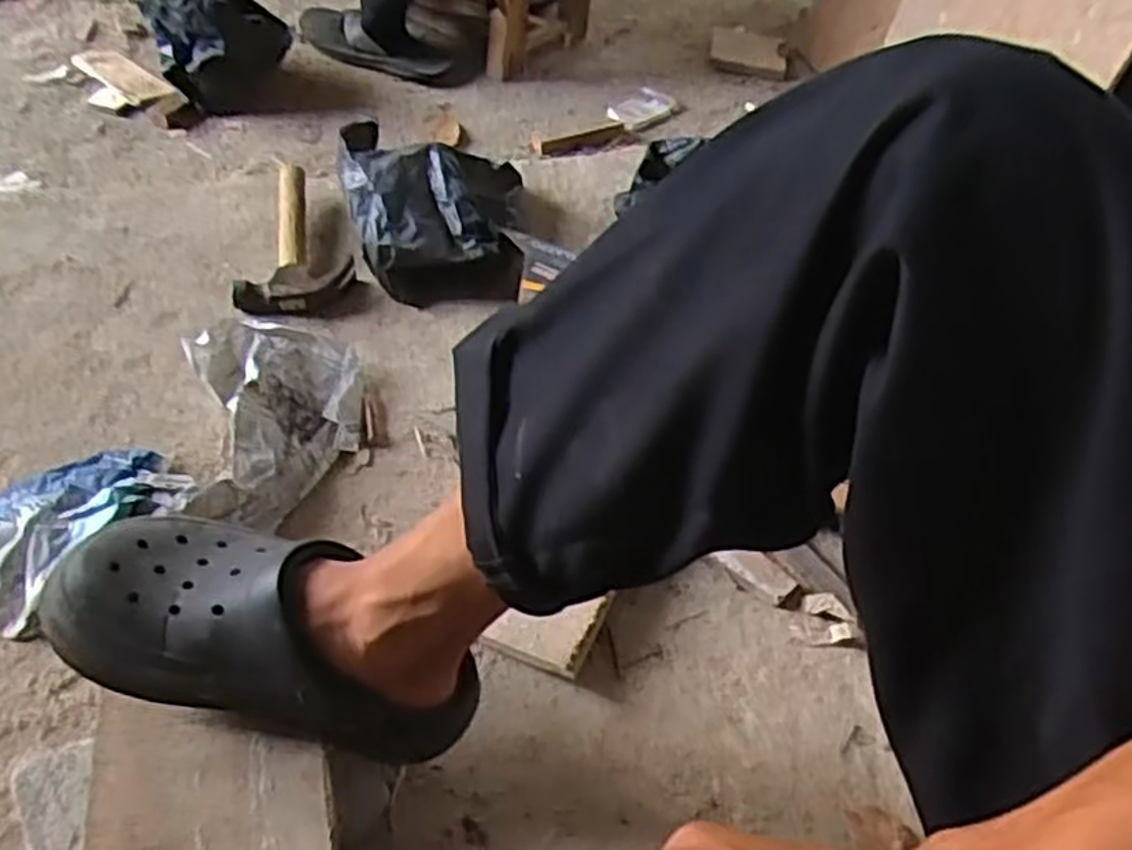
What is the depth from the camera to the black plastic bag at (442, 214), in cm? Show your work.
Edges: (430, 142), (430, 306)
Actual span parallel to the image plane ≈ 18.5 cm
Apparent span = 306 − 142 = 164 px
Focal length ≈ 910 px
Distance = focal length × actual span / apparent span = 910 × 18.5 / 164 = 102.7 cm
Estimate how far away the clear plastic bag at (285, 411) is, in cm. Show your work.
Edges: (273, 322), (273, 531)
Actual span parallel to the image plane ≈ 19.5 cm
Apparent span = 531 − 322 = 209 px
Distance = focal length × actual span / apparent span = 910 × 19.5 / 209 = 84.9 cm
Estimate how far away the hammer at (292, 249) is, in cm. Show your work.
Edges: (291, 163), (291, 314)
Actual span parallel to the image plane ≈ 16.9 cm
Apparent span = 314 − 163 = 151 px
Distance = focal length × actual span / apparent span = 910 × 16.9 / 151 = 101.8 cm
